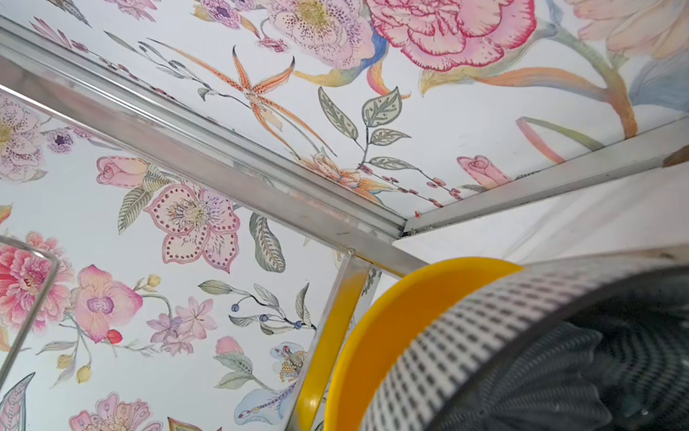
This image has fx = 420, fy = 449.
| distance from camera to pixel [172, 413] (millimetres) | 618 |
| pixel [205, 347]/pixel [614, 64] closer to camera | pixel [614, 64] |
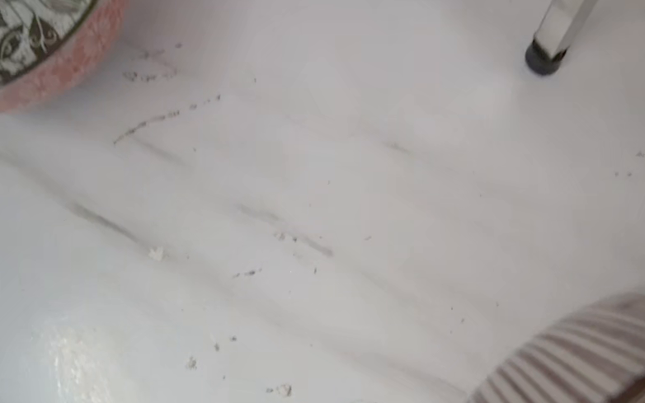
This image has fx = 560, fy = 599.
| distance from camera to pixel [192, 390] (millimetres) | 224 |
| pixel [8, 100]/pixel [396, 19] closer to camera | pixel [8, 100] |
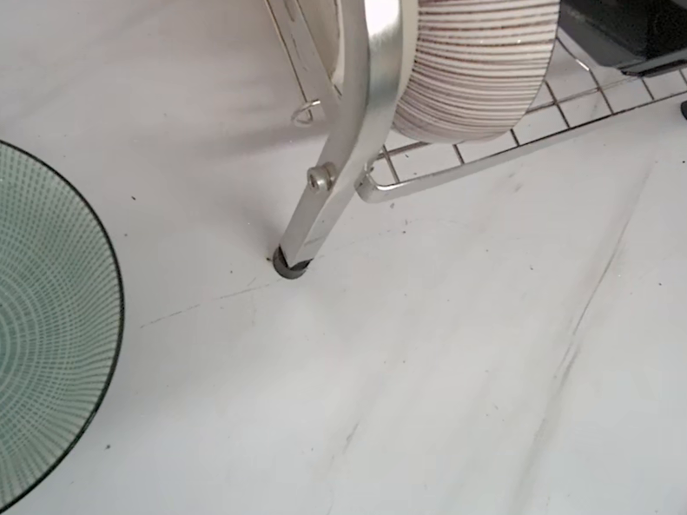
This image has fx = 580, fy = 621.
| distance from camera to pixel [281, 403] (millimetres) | 252 |
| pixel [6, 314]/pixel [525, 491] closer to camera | pixel [6, 314] |
